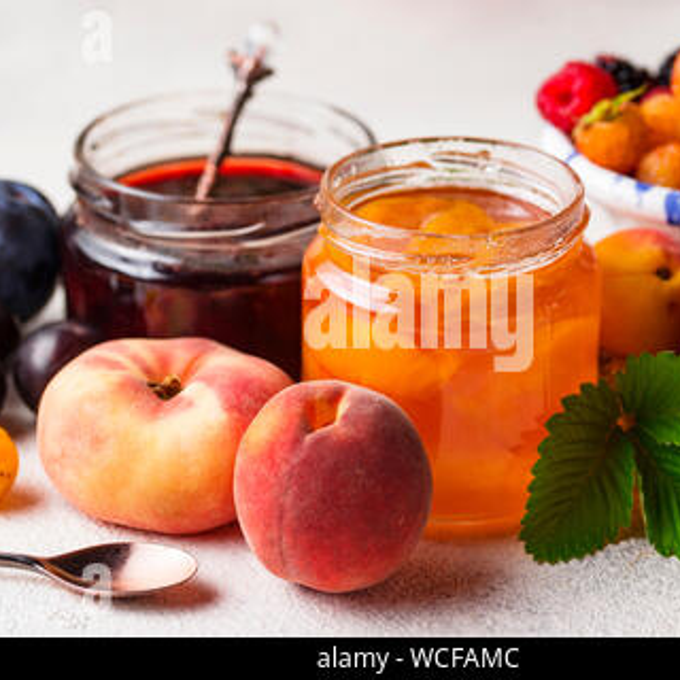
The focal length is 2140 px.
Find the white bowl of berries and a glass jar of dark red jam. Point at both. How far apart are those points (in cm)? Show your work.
White bowl of berries: at (653, 130), depth ≈ 63.1 cm
Glass jar of dark red jam: at (200, 239), depth ≈ 58.6 cm
Gap in the image plane ≈ 13.3 cm
Depth gap = 63.1 - 58.6 = 4.5 cm
Straight-line distance = sqrt(gap in the image plane^2 + depth gap^2) = sqrt(13.3^2 + 4.5^2) = 14.0 cm
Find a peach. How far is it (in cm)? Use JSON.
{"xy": [151, 430], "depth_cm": 53.0}
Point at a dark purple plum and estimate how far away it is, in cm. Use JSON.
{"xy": [49, 355], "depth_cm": 58.9}
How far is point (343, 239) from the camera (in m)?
0.54
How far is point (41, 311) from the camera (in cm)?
66.4
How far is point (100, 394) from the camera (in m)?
0.54
